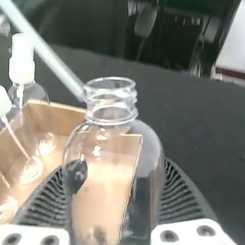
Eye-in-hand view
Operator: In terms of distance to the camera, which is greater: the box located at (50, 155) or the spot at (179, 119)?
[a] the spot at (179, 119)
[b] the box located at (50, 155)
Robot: a
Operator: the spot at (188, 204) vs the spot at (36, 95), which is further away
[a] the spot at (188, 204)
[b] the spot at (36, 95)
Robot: b
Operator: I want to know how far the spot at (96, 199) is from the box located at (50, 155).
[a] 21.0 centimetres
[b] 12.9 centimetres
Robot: a
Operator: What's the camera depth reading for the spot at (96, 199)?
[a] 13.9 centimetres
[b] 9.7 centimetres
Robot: b
